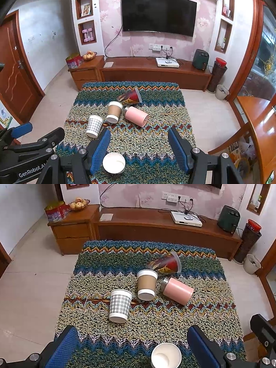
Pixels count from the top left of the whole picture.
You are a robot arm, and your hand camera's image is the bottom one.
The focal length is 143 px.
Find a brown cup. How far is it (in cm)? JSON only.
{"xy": [146, 284], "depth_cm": 43.6}
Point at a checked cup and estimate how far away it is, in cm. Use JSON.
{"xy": [119, 305], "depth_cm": 39.9}
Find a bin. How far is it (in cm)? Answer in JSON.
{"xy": [250, 266], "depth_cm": 137.5}
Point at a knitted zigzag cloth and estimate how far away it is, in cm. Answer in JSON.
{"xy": [149, 331], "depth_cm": 41.3}
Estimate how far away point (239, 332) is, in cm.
38.9
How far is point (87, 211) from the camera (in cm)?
126.4
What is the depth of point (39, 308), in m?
1.16
